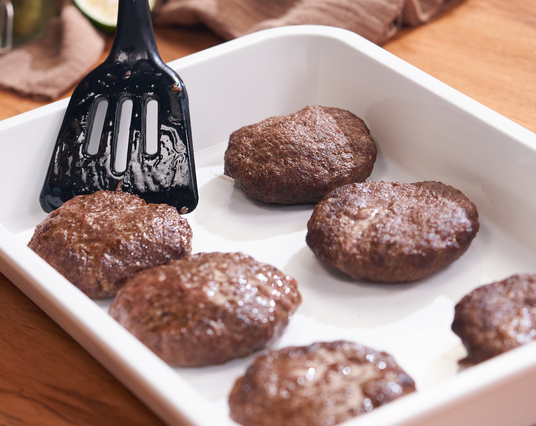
Tell me how wide the spatula slot at (123, 136) is. 0.008 metres
How far away does the browned hamburger patty at (207, 307) sit from the point where this was shot? 0.486 metres
Estimate the actual length of the browned hamburger patty at (207, 307). 0.089 metres
Depth of the spatula slot at (123, 136) from the viewer? 0.622 metres
